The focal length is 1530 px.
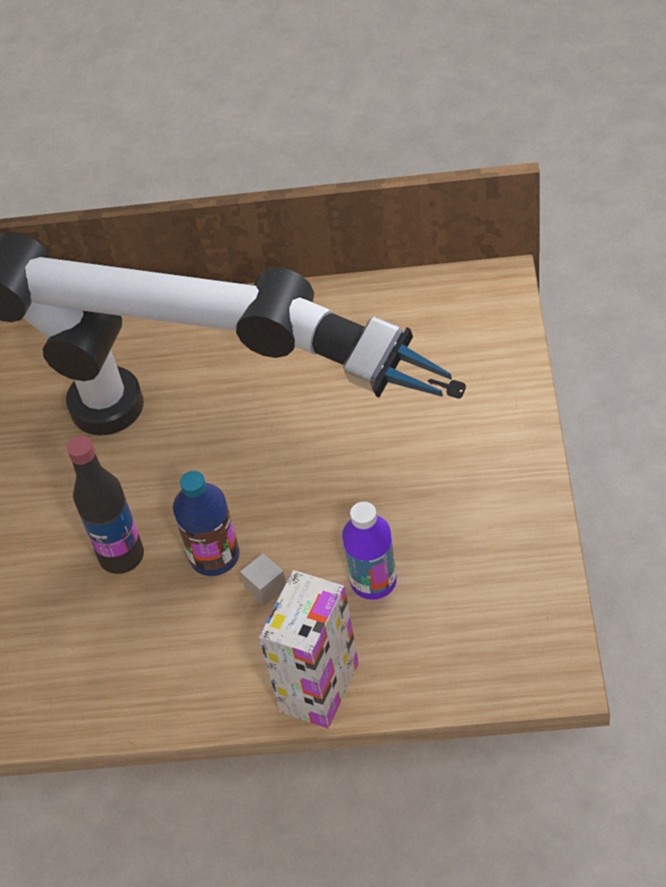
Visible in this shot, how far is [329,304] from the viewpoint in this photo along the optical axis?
2.196 metres

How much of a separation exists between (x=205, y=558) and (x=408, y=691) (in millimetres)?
306

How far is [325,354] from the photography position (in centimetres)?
190.3

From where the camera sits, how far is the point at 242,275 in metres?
2.226

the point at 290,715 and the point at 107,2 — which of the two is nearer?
the point at 290,715

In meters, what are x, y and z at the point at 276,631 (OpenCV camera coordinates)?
(-0.062, 0.206, 1.666)

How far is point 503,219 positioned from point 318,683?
0.786 m

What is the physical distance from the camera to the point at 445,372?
1859 millimetres

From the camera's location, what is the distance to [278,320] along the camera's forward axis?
189.2 centimetres

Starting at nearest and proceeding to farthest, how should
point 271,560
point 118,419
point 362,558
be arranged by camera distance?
1. point 362,558
2. point 271,560
3. point 118,419

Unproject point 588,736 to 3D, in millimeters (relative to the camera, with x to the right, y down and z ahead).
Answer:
(410, 472, 2451)

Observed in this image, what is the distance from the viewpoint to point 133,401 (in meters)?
2.078

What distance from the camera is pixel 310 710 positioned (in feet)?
5.781

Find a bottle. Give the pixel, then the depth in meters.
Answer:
(104, 510), 1.840 meters

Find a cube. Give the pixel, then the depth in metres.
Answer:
(264, 579), 1.874 metres

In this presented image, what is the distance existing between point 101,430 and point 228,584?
1.017 feet

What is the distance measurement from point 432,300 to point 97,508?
24.26 inches

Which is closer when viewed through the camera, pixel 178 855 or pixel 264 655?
pixel 264 655

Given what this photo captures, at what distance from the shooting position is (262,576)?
1.877m
